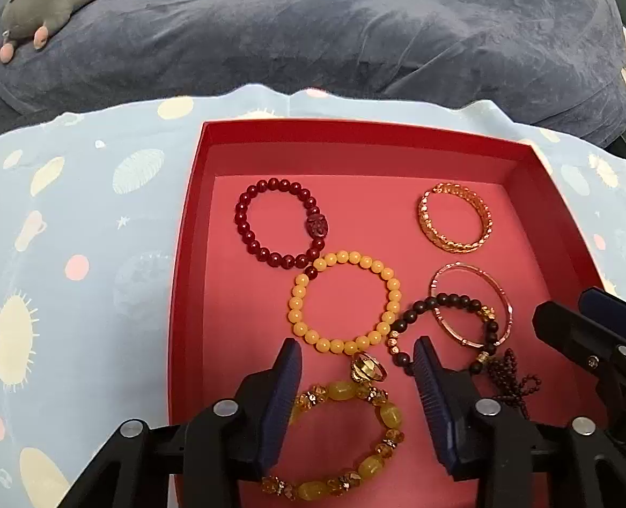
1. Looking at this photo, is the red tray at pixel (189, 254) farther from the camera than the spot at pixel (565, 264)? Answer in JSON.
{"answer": false}
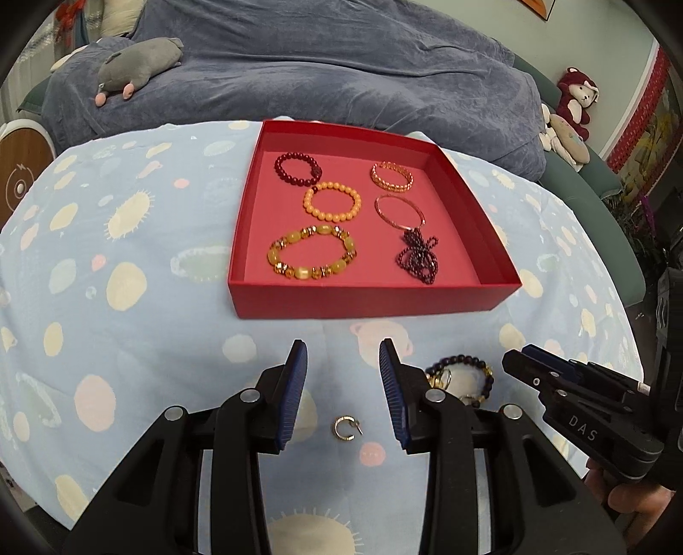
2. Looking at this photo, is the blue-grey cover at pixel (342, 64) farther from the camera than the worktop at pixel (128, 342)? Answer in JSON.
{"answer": true}
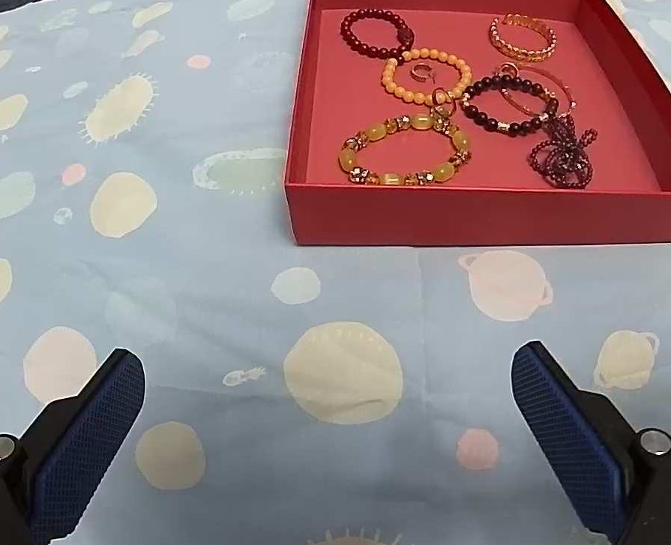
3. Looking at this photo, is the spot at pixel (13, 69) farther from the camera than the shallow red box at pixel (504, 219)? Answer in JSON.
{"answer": true}
